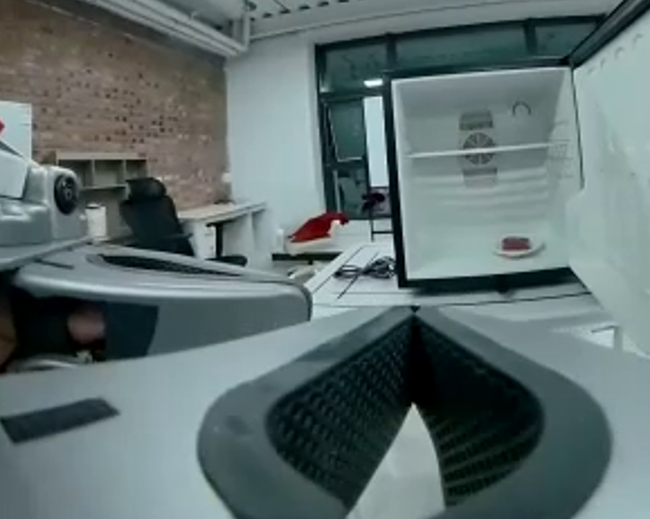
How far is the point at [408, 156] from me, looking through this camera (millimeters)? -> 690 mm.
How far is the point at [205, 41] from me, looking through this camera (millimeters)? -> 3223 mm.
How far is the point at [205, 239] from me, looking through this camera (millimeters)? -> 2987 mm.
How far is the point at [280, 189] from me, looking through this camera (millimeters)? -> 4090 mm.
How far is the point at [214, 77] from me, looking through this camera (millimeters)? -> 3844 mm.
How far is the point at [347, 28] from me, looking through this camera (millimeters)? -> 3258 mm.
